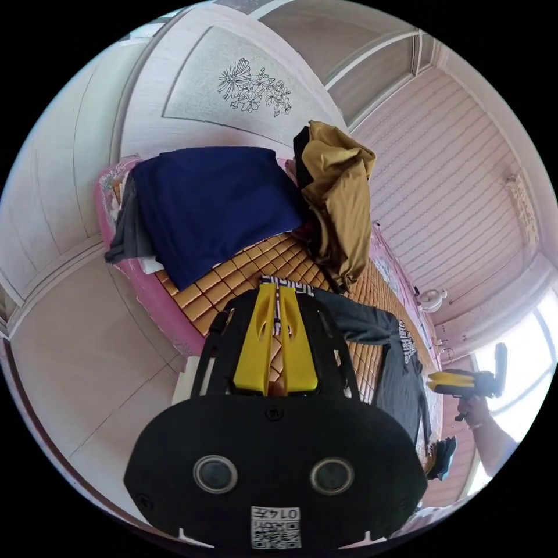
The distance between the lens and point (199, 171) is 0.193m.
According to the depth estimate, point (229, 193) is 0.227m from the camera.
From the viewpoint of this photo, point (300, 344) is 0.077m away.
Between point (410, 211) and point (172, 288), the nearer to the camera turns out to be point (172, 288).
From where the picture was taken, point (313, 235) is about 0.387m away.
